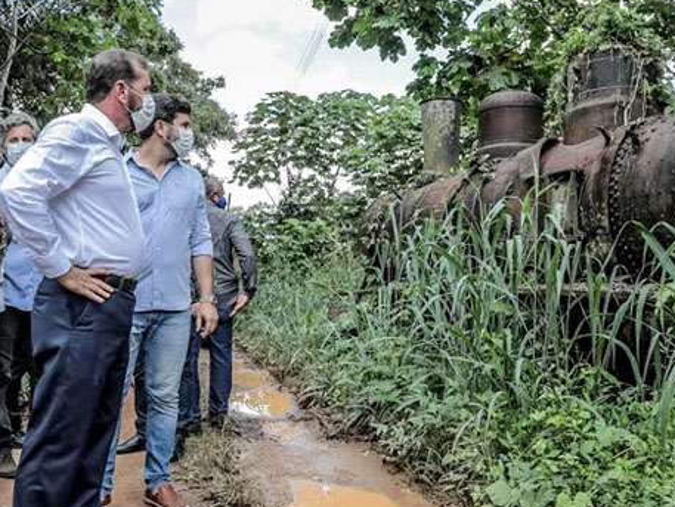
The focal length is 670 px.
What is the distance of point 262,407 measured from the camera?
5811mm

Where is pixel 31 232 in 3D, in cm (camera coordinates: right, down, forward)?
(-101, -7, 227)

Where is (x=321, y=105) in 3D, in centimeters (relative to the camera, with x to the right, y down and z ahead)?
(-34, -345, 1534)

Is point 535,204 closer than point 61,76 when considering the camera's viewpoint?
Yes

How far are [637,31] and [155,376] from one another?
17.7 ft

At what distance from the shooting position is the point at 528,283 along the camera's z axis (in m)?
3.67

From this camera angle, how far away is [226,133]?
18165 millimetres

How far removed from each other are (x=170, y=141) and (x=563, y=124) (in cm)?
322

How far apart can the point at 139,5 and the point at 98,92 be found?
6.93m

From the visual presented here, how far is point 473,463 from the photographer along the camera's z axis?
3230 millimetres

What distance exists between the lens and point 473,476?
10.8ft

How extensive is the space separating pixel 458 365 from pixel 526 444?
723 mm

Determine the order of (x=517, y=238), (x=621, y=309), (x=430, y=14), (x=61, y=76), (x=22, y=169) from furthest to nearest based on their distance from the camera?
(x=61, y=76), (x=430, y=14), (x=517, y=238), (x=621, y=309), (x=22, y=169)

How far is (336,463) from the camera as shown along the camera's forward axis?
4193 mm

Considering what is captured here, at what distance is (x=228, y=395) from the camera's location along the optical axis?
485 centimetres

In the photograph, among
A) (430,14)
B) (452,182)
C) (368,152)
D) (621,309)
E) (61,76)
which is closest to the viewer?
(621,309)

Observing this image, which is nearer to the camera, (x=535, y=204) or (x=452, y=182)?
(x=535, y=204)

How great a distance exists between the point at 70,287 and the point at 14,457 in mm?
2256

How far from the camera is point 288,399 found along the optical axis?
20.0 ft

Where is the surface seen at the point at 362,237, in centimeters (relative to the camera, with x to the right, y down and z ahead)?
(33, -21, 806)

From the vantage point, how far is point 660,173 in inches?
137

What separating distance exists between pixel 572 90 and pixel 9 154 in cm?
402

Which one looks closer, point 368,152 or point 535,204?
point 535,204
